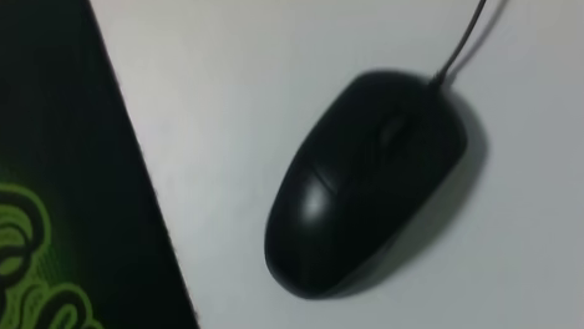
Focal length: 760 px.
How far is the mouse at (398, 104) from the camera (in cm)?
32.7
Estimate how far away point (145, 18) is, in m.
0.376
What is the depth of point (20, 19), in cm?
38.6
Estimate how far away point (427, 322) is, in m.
0.347
